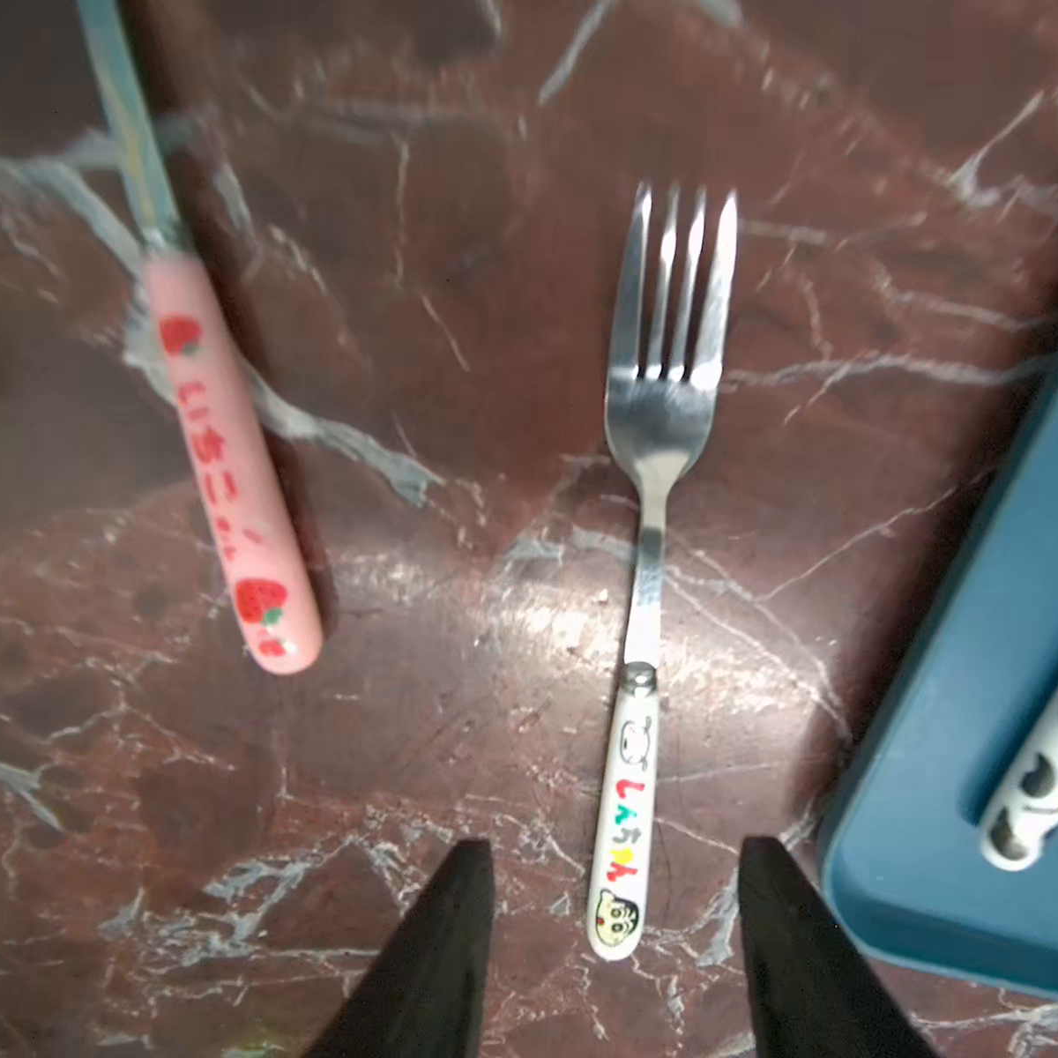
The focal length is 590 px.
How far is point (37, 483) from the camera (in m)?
0.127
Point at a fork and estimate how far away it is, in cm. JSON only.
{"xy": [659, 391], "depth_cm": 12.6}
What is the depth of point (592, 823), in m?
0.163
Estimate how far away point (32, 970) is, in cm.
16.9
